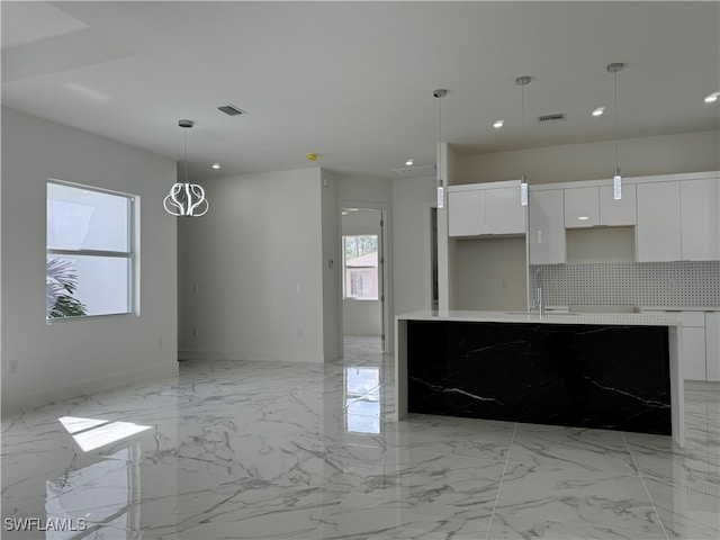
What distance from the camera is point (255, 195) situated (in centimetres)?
748

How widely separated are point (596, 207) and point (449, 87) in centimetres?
250

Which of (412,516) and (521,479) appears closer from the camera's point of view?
(412,516)

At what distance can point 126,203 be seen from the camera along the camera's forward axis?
5.95m

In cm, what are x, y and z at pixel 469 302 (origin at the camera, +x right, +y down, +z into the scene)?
(148, 43, 657)

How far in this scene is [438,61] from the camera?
144 inches

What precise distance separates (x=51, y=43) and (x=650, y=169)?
6130 mm

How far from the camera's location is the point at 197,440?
3.63 meters

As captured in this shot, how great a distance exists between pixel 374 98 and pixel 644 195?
325 cm

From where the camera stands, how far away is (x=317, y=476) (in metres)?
2.92

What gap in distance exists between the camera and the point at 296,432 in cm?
380

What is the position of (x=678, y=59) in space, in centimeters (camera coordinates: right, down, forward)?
(240, -159, 368)

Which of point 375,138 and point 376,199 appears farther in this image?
point 376,199

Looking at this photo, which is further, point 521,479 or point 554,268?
point 554,268

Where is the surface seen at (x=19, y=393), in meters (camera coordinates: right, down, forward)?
(-3.16, 1.15, 4.54)

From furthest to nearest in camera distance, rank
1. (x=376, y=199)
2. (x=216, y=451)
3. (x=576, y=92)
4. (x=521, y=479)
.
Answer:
(x=376, y=199)
(x=576, y=92)
(x=216, y=451)
(x=521, y=479)

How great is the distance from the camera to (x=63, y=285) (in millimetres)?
5086

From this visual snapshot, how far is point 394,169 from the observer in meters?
7.30

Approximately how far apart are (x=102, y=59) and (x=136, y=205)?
2.65 metres

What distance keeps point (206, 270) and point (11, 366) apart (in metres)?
3.43

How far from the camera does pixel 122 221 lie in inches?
231

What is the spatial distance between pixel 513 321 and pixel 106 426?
3.40 metres

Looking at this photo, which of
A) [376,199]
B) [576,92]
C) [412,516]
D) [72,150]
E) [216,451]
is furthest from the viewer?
[376,199]
